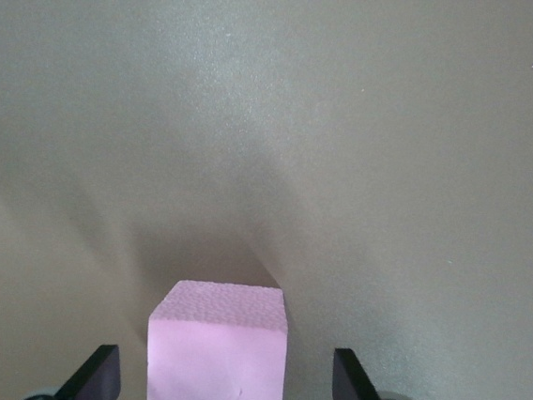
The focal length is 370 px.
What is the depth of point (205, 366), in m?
0.155
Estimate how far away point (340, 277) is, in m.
0.209
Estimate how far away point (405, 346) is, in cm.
21.2
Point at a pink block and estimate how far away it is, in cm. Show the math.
Pixel: (216, 349)
Edges: (147, 365), (283, 368)
Apparent span = √((283 − 147)² + (368 − 365)²) = 136 px
Real span ≈ 5.8 cm
Distance from the camera = focal length × real span ÷ apparent span = 370 × 5.8 ÷ 136 = 15.8 cm
